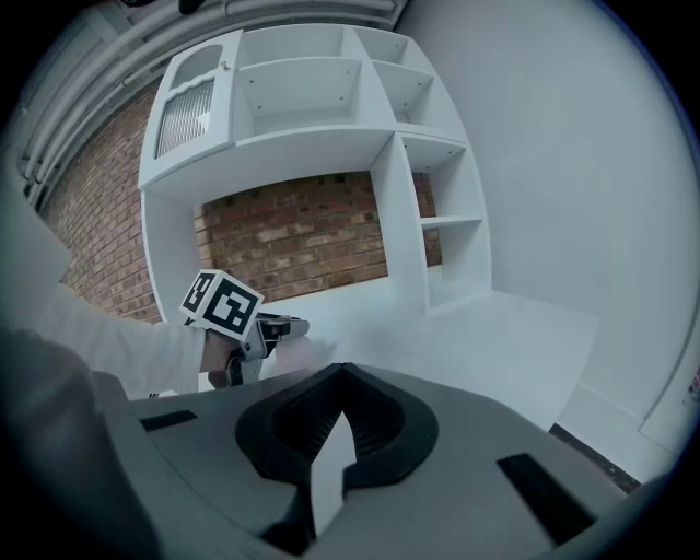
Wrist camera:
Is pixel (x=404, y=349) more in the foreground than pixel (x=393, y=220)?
Yes.
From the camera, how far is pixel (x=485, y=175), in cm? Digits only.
37.8
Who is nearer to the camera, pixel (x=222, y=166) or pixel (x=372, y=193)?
pixel (x=222, y=166)
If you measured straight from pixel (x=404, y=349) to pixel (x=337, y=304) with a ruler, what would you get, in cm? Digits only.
33.9
